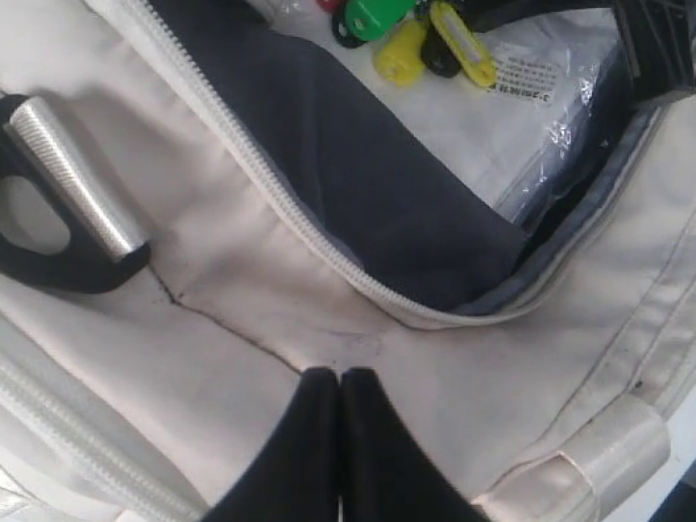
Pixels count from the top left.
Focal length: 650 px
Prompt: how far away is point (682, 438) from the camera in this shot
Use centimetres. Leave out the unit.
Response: 45.4

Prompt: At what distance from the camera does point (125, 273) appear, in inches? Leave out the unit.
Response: 6.1

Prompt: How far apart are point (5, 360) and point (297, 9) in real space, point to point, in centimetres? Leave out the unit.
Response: 21.7

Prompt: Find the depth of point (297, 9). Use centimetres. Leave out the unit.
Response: 29.4

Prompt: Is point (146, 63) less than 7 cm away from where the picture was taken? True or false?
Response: False.

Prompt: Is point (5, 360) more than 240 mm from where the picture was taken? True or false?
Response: False.

